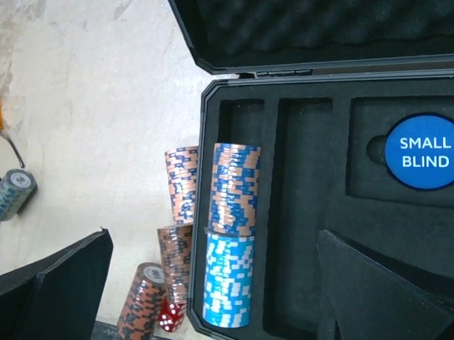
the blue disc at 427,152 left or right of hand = right
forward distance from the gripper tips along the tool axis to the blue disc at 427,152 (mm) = 84
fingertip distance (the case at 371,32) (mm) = 176
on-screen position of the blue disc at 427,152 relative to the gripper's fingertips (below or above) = above
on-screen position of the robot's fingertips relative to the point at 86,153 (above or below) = below
